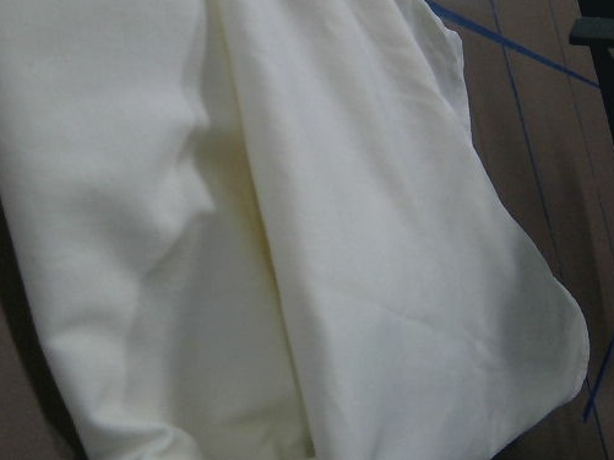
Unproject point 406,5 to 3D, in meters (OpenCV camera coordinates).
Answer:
(0.058, -0.132, 0.340)

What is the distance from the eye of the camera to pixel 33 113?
0.144 meters

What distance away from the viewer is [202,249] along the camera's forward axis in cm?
17.6

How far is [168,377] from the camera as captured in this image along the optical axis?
165 mm

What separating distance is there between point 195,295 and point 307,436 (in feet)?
0.177

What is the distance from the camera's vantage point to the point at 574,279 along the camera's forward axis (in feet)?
2.177

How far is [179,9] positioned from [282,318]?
0.103 meters

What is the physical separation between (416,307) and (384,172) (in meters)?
0.058

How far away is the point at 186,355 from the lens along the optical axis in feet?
0.555

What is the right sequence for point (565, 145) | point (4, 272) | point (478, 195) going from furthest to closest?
1. point (565, 145)
2. point (478, 195)
3. point (4, 272)

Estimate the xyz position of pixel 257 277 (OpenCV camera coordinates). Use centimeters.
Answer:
(-1.6, 1.5, 18.1)

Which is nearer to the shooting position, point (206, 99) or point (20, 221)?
point (20, 221)

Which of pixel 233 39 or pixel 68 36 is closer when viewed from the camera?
pixel 68 36

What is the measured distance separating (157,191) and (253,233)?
3.4 cm

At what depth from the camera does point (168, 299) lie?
168 millimetres

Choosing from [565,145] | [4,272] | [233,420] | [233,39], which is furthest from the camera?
[565,145]

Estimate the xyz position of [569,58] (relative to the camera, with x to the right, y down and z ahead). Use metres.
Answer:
(0.449, -0.293, 0.986)

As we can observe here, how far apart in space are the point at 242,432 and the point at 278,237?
60 mm

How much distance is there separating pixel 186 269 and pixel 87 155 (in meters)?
0.044

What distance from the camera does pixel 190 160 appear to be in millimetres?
180

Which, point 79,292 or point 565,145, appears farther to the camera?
point 565,145

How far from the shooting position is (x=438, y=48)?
370 mm

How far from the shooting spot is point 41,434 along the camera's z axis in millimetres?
138
